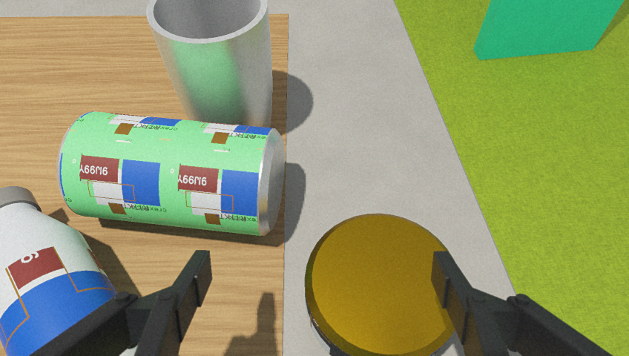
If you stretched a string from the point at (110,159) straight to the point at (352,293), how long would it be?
5.9 inches
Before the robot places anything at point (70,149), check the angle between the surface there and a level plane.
21°
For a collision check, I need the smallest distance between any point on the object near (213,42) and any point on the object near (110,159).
0.3 inches
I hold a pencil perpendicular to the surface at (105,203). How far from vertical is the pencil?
75°
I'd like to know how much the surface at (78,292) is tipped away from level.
36°
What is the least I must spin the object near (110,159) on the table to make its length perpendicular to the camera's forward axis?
7°
